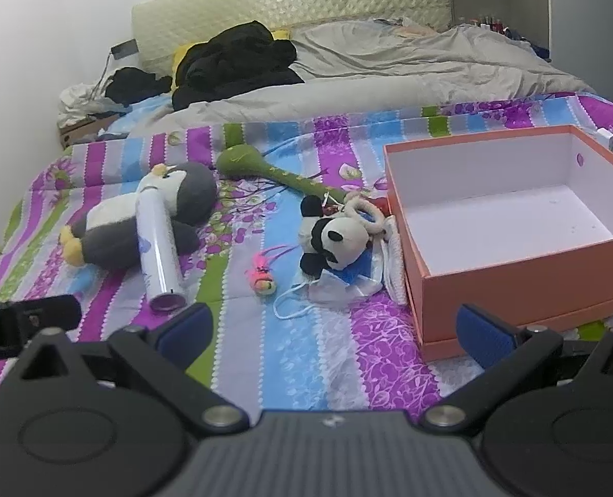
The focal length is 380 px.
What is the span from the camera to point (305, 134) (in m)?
0.825

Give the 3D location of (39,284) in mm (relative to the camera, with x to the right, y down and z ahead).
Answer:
(-563, 87, 655)

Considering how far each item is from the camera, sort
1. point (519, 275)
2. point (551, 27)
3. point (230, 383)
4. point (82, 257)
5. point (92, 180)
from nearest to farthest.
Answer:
point (519, 275) → point (230, 383) → point (82, 257) → point (92, 180) → point (551, 27)

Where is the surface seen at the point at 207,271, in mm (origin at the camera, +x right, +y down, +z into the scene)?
(-157, 38, 591)

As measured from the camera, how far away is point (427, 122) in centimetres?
79.4

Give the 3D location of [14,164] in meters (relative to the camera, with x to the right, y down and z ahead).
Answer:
(-1.368, -0.353, 1.354)

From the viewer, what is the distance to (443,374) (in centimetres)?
35.9

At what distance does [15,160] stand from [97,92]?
61.4cm

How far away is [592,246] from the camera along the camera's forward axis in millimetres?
284

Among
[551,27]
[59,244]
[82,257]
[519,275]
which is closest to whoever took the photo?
[519,275]

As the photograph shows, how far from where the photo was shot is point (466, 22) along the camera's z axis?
184.4 cm

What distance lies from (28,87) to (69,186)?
1093 mm

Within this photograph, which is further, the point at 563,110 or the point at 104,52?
the point at 104,52

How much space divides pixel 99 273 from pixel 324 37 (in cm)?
105.9

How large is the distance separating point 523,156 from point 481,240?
0.576 feet

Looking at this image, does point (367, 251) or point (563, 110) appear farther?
point (563, 110)

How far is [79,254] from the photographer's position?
551 millimetres

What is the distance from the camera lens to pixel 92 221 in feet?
2.014

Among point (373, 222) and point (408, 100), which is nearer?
point (373, 222)

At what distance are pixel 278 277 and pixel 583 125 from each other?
2.567ft

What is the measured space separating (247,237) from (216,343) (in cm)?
21.7

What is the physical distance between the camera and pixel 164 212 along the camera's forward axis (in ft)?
1.941

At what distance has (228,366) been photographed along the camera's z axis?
16.99 inches
